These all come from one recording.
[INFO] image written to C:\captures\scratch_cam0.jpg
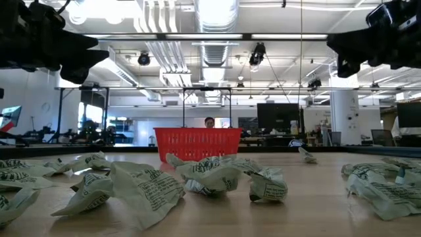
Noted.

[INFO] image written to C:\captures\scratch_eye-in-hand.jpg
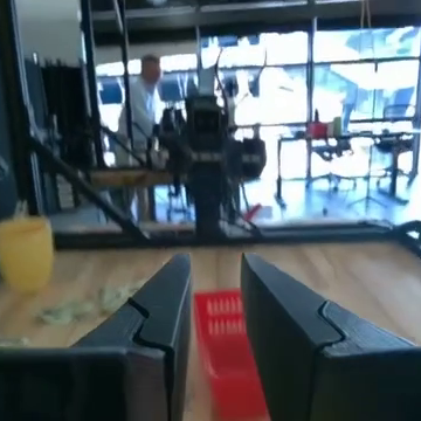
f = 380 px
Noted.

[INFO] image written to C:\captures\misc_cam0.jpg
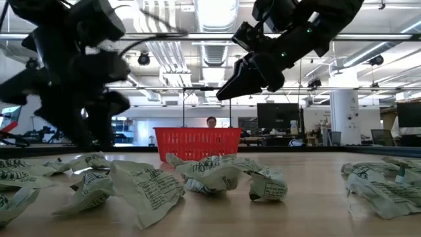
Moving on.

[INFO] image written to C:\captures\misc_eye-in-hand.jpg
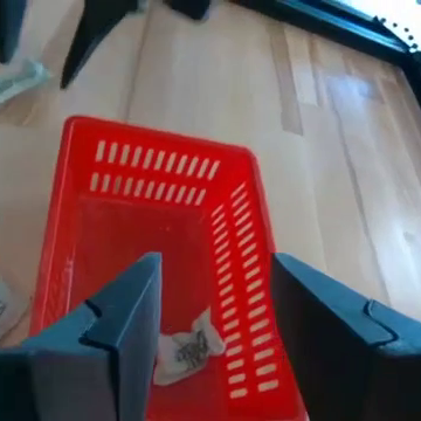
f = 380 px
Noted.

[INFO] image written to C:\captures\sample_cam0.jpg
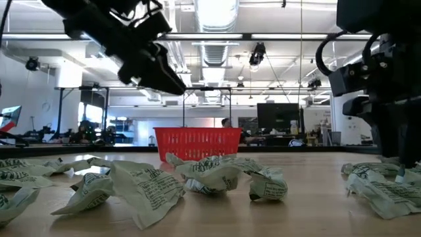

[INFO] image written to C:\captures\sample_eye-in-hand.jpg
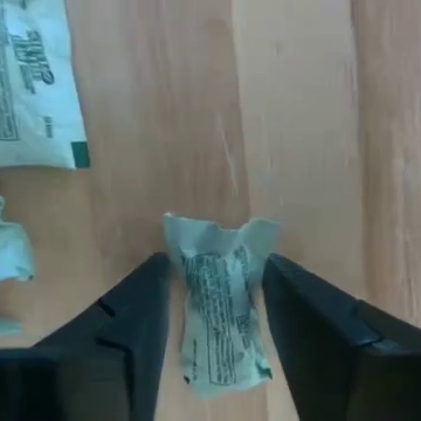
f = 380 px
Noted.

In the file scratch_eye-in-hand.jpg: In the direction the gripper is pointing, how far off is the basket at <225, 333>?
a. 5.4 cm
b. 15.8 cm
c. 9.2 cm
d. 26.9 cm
d
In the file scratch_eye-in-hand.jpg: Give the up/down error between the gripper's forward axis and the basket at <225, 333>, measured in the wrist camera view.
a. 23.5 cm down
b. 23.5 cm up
a
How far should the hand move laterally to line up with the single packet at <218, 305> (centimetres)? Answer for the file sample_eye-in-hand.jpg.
0.2 cm left
